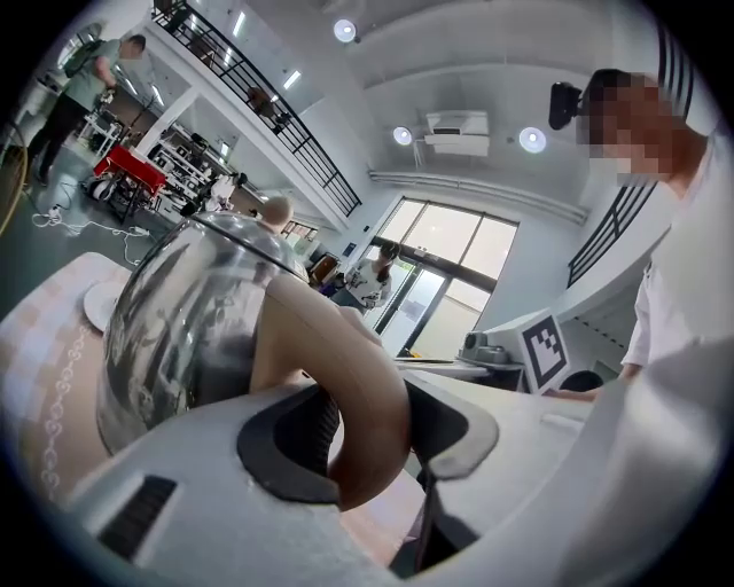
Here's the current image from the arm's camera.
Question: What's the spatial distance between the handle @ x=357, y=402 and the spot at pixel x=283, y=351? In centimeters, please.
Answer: 4.0

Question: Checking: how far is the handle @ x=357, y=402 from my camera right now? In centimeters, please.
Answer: 6.5

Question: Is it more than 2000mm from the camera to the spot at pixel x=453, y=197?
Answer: Yes.

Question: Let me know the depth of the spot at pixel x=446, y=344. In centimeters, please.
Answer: 331.7

